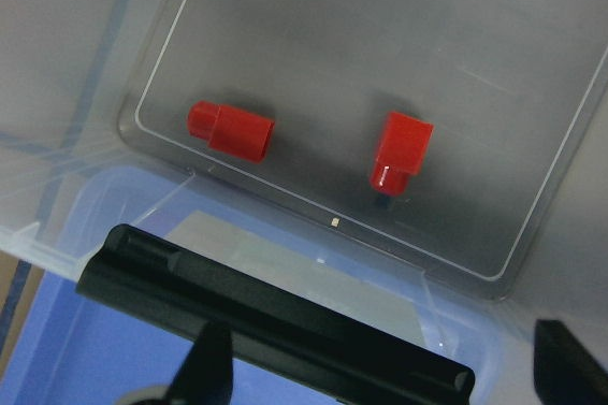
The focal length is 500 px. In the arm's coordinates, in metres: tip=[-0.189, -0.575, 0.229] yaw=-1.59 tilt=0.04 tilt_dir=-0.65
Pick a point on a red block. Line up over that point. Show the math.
Red block: pixel (234, 131)
Going straight down, the gripper lands at: (356, 201)
Gap right in the picture ≈ -0.086 m
Gap up in the picture ≈ 0.055 m
Picture right, in the arm's axes = (cos(yaw), sin(yaw)) = (cos(-1.59), sin(-1.59)) = (-0.019, -1.000)
Picture up, in the arm's axes = (-sin(yaw), cos(yaw)) = (1.000, -0.019)
Move = gap right × picture right + gap up × picture up = -0.086 × (-0.019, -1.000) + 0.055 × (1.000, -0.019) = (0.057, 0.085) m
Target = tip + move = (-0.189, -0.575) + (0.057, 0.085) = (-0.132, -0.490) m
Length of the move = √(0.057² + 0.085²) = 0.102 m
Already lined up (within 0.02 m)? 0.102 ≥ 0.02, so no
